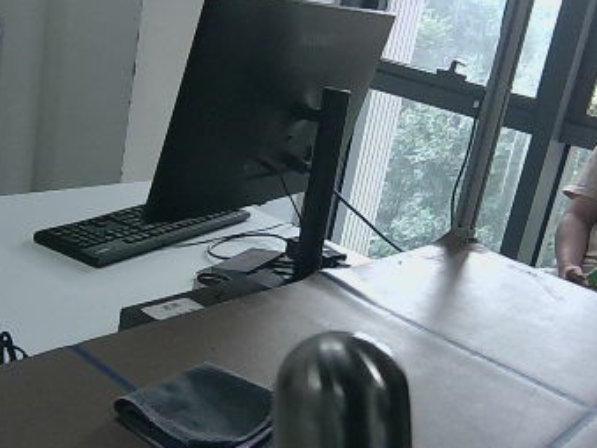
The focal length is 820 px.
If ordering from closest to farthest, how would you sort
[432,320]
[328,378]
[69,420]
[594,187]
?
[328,378] < [69,420] < [432,320] < [594,187]

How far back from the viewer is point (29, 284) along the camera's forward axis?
3.920 ft

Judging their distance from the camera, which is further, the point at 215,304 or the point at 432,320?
the point at 432,320

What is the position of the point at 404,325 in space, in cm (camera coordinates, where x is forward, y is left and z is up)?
(102.1, -13.2, -12.6)

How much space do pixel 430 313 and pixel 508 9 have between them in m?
0.522

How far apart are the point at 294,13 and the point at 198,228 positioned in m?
0.500

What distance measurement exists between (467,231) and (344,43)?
0.385 metres

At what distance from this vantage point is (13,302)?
1.128 meters

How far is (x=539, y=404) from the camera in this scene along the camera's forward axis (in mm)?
881

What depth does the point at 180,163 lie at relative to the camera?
3.652ft

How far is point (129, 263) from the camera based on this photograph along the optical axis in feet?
4.396

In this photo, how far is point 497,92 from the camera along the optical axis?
1.330m

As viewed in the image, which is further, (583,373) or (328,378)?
(583,373)

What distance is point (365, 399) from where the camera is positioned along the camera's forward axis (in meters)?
0.113

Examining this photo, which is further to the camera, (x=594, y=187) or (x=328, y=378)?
(x=594, y=187)

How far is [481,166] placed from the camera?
54.31 inches

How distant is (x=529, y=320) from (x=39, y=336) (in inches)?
25.75

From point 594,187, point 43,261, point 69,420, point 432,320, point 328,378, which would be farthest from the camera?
point 594,187

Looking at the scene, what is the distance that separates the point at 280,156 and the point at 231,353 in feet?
1.682

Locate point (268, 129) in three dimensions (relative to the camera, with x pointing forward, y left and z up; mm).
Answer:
(1251, 46, 144)

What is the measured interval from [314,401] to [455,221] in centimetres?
134.4

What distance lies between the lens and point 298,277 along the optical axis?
4.290ft

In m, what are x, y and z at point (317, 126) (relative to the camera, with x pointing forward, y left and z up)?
(1.364, -0.032, 0.162)
